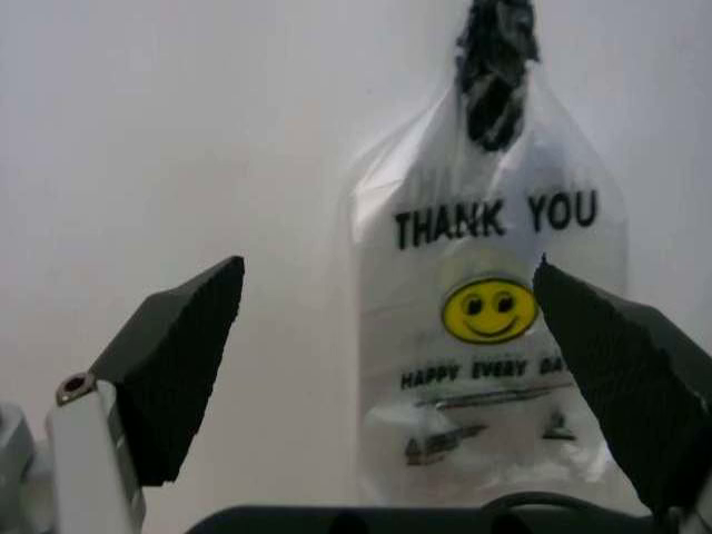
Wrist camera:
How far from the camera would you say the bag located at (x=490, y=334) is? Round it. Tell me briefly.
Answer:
42 cm or so.
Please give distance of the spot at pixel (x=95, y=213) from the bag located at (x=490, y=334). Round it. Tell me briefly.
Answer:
Estimated: 43 cm.
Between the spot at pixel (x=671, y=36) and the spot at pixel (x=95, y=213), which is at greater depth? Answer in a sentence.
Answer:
The spot at pixel (x=671, y=36) is the farther one.
